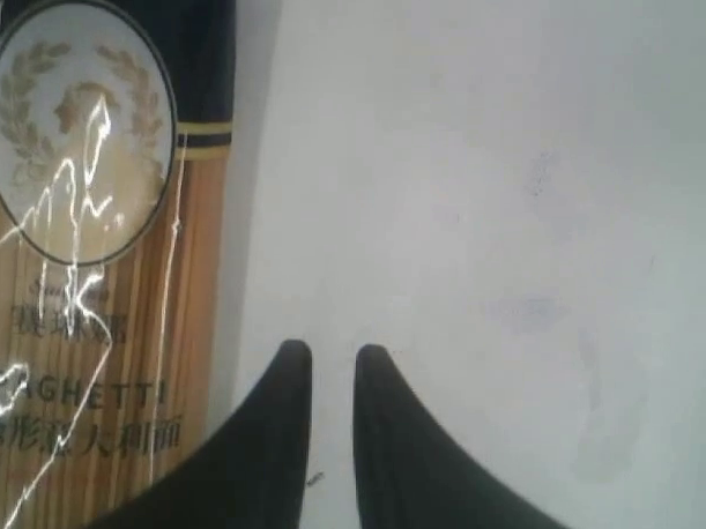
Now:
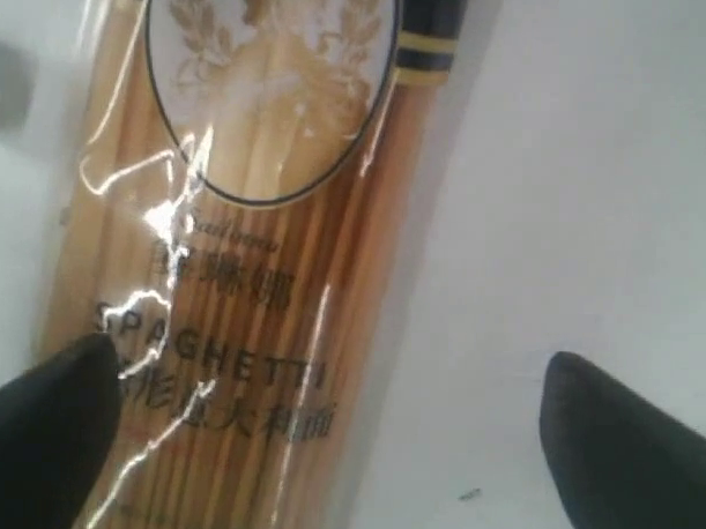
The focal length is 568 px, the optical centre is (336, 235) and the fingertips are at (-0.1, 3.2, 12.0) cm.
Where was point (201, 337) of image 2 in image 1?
[58, 381]
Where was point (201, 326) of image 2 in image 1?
[57, 371]
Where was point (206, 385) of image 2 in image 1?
[68, 419]
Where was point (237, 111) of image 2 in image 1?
[62, 196]
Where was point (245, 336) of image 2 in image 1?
[93, 372]
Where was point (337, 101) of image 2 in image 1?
[139, 177]
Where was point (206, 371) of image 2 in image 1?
[66, 407]
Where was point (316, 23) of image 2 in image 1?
[115, 125]
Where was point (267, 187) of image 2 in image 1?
[95, 250]
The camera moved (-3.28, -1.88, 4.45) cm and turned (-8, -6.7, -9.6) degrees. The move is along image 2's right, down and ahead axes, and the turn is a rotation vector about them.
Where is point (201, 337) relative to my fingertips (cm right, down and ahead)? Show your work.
Same point in image 1: (58, 381)
Lens distortion: small
Corrected for the turn = (58, 381) rotated by (8, 6.7, 9.6) degrees = (128, 255)
Shift in y = 255 - 337 = -82 px
Pixels from centre = 255 - 235 = 20 px
Depth = (focal length * move down - pixels from centre * move ahead) / shift = (568 * (-1.88) - 20 * 4.45) / (-82) = (-1067.84 - 89) / (-82) = -1156.84 / (-82) = 14.1 cm
Right of the camera = (x - centre x) * depth / focal length = (201 - 336) * 14.1 / 568 = -3.4 cm
Down from the camera = (y - centre y) * depth / focal length = (337 - 235) * 14.1 / 568 = 2.5 cm
From the fingertips = (right, down, depth) - fingertips = (-3.4, 2.5, 14.1) - (-0.1, 3.2, 12.0) = (-3.3, -0.7, 2.1) cm
Between the fingers? no
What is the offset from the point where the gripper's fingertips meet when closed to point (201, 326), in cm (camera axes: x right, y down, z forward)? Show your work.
Same point in image 1: (57, 371)
Lens distortion: small
Corrected for the turn = (57, 371) rotated by (8, 6.7, 9.6) degrees = (128, 246)
Shift in y = 246 - 326 = -80 px
Pixels from centre = 246 - 235 = 11 px
Depth = (focal length * move down - pixels from centre * move ahead) / shift = (568 * (-1.88) - 11 * 4.45) / (-80) = (-1067.84 - 48.95) / (-80) = -1116.79 / (-80) = 14.0 cm
Right of the camera = (x - centre x) * depth / focal length = (201 - 336) * 14.0 / 568 = -3.3 cm
Down from the camera = (y - centre y) * depth / focal length = (326 - 235) * 14.0 / 568 = 2.2 cm
From the fingertips = (right, down, depth) - fingertips = (-3.3, 2.2, 14.0) - (-0.1, 3.2, 12.0) = (-3.2, -1.0, 2.0) cm
Between the fingers? no
